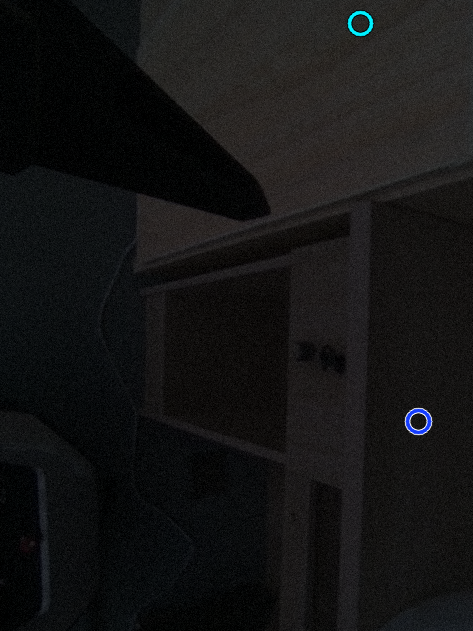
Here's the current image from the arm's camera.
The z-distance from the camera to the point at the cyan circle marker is 20.4 inches.
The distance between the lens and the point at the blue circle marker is 21.5 inches.
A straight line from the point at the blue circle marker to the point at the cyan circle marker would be 17.5 inches long.
